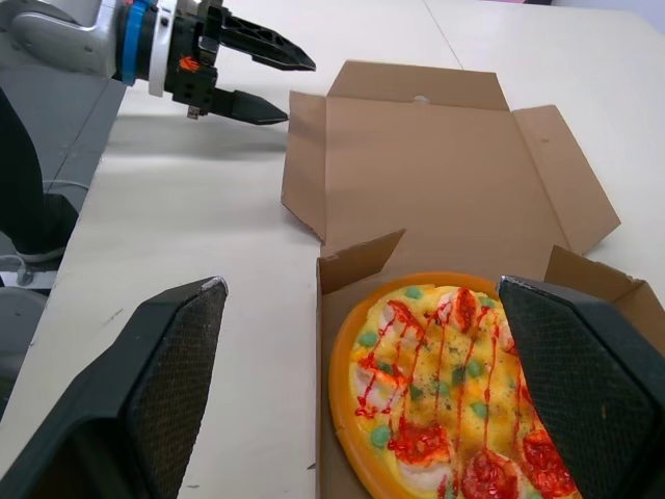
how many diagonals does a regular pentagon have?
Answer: a regular pentagon has five diagonals.
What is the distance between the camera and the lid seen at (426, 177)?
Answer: 378mm
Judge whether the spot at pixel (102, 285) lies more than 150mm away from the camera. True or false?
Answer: True
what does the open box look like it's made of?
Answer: brown cardboard
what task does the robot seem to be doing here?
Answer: it looks like it's handling a pizza box, maybe to close it.
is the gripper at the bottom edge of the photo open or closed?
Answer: it's open
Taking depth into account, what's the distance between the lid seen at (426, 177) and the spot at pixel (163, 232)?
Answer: 233mm
